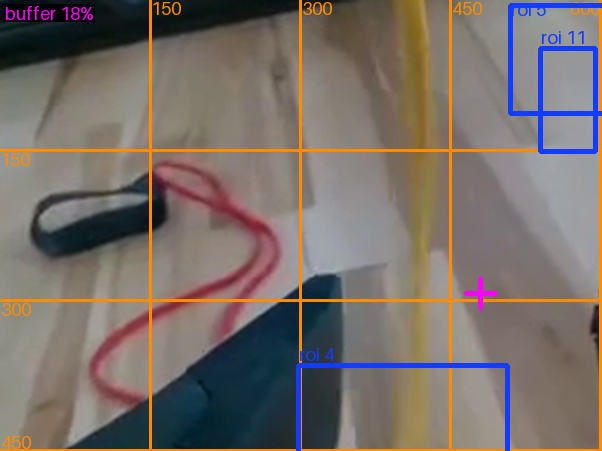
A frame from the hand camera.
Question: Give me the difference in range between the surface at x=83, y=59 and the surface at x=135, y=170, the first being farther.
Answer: 3.7 inches.

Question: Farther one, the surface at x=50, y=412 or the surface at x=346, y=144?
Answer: The surface at x=346, y=144.

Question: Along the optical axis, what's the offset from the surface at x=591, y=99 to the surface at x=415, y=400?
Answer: -3.7 inches.

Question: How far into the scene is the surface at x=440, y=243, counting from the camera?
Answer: 11.1 inches.

